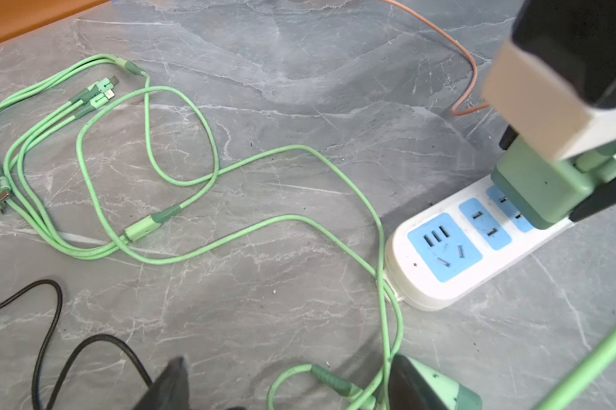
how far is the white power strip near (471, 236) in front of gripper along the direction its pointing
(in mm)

117 mm

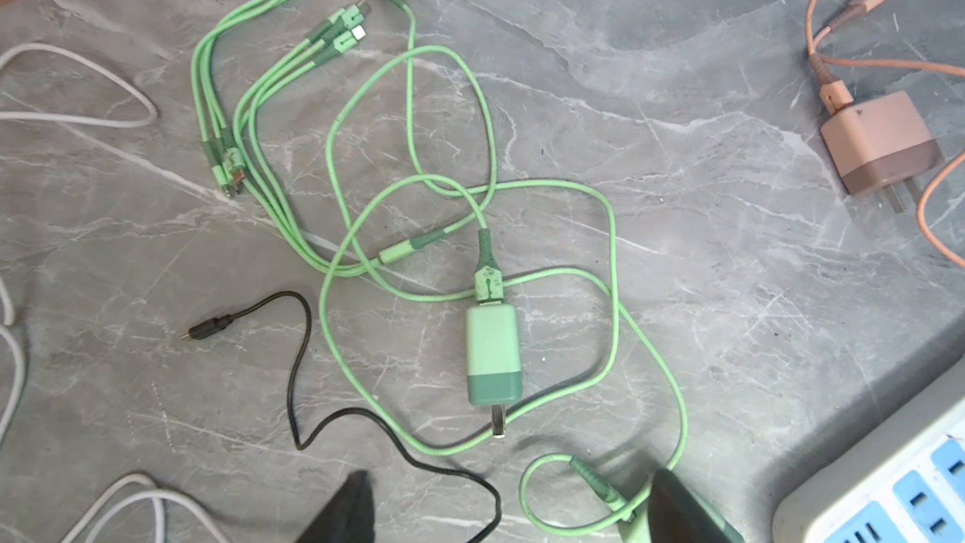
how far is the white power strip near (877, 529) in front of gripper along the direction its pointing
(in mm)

67 mm

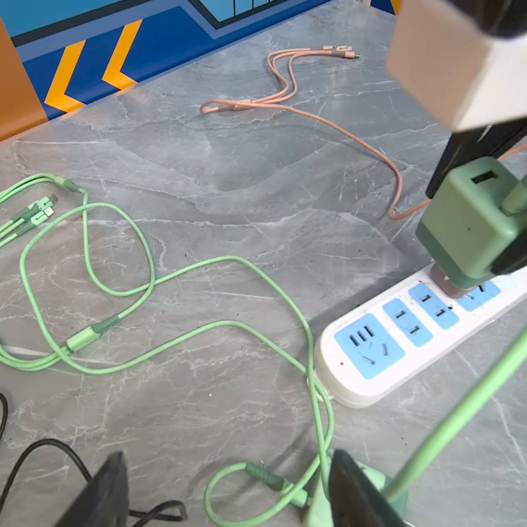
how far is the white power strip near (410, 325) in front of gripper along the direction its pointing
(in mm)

135 mm

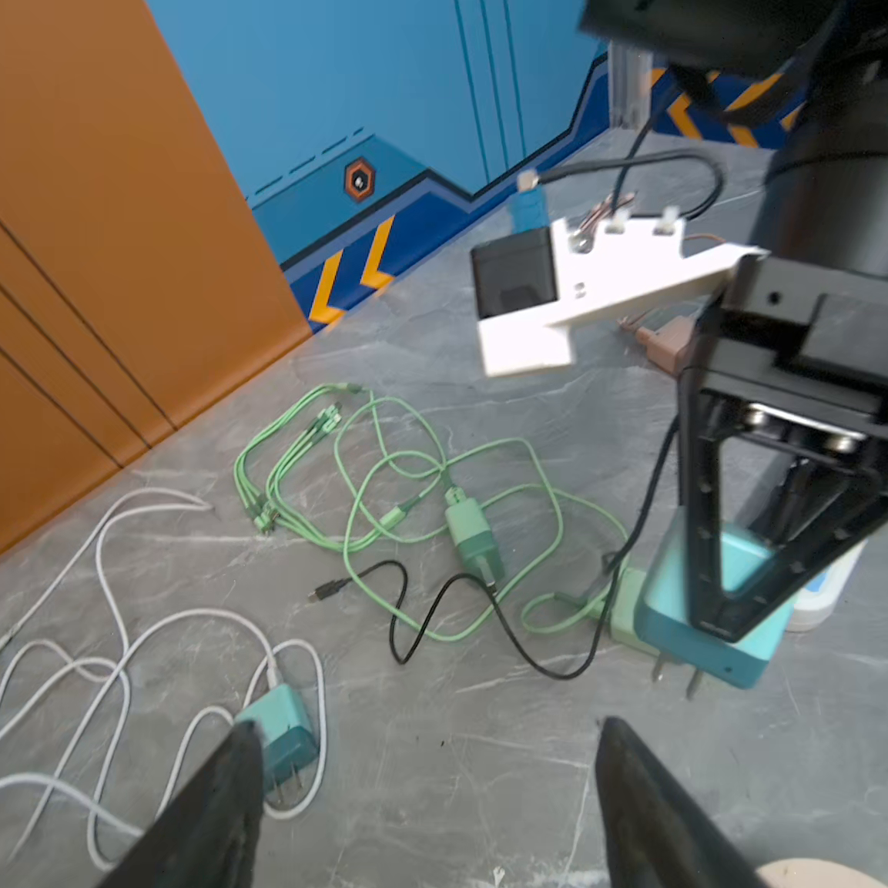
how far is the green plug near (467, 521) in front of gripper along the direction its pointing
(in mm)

242 mm

